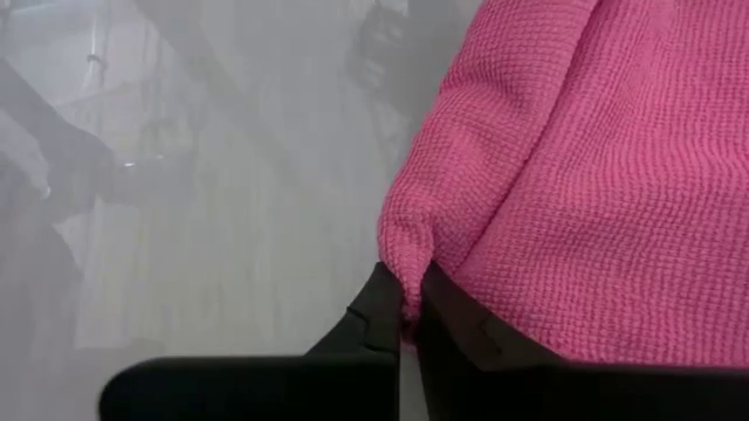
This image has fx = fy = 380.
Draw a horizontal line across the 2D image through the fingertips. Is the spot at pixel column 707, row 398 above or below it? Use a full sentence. In the 2D image, the spot at pixel column 707, row 398 is below the fingertips.
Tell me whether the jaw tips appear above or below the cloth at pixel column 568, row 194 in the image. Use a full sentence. The jaw tips appear below the cloth at pixel column 568, row 194 in the image.
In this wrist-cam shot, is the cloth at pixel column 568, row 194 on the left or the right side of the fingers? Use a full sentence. From the hand's current position, the cloth is to the right.
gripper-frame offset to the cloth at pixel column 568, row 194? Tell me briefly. Move 4.4 cm right, 2.3 cm up and 0.6 cm forward.
